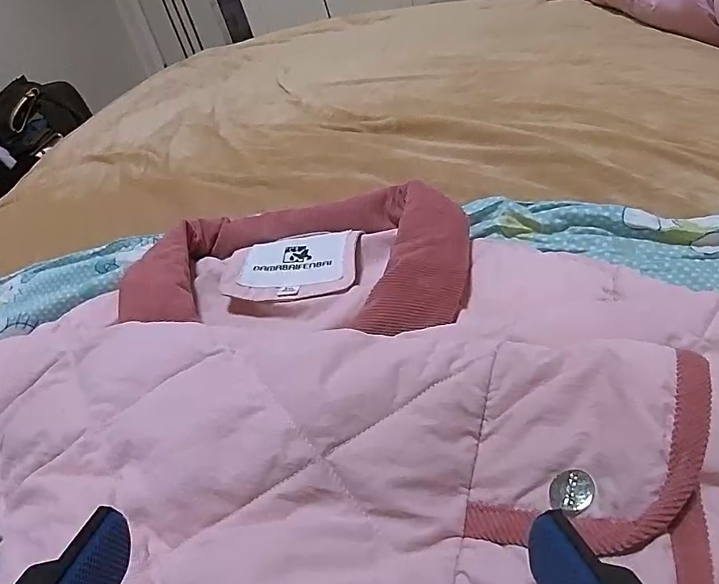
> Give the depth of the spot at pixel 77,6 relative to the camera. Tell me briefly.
Relative to the camera, the spot at pixel 77,6 sits at a depth of 2.243 m.
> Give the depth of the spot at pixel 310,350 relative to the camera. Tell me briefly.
Relative to the camera, the spot at pixel 310,350 sits at a depth of 0.189 m.
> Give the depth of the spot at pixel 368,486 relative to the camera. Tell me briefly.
Relative to the camera, the spot at pixel 368,486 sits at a depth of 0.147 m.
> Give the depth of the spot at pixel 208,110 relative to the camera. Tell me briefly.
Relative to the camera, the spot at pixel 208,110 sits at a depth of 0.810 m.
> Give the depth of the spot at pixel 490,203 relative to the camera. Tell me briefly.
Relative to the camera, the spot at pixel 490,203 sits at a depth of 0.351 m.
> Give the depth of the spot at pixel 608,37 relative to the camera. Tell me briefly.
Relative to the camera, the spot at pixel 608,37 sits at a depth of 0.813 m.
